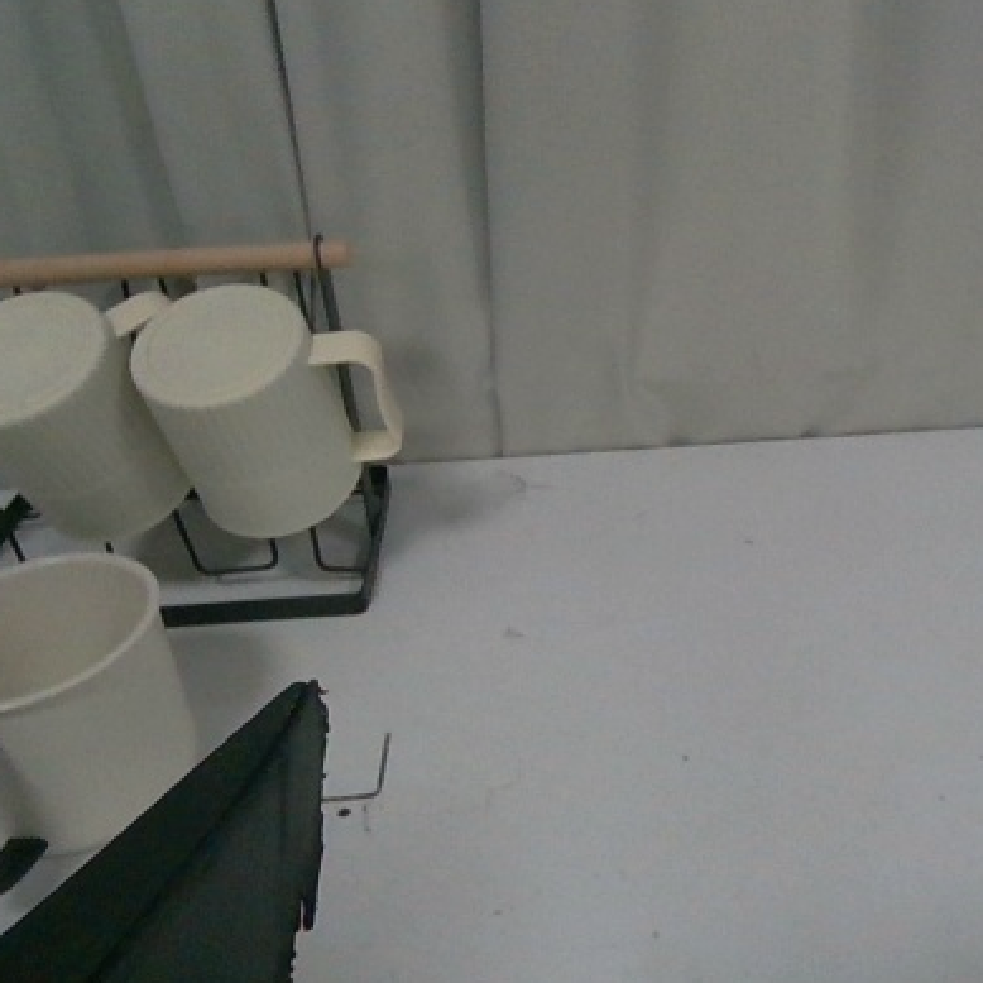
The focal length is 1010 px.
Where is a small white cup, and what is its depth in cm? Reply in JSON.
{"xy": [31, 380], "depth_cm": 42.3}
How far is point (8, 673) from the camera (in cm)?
41.6
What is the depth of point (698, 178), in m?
0.542
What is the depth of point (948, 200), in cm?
56.0
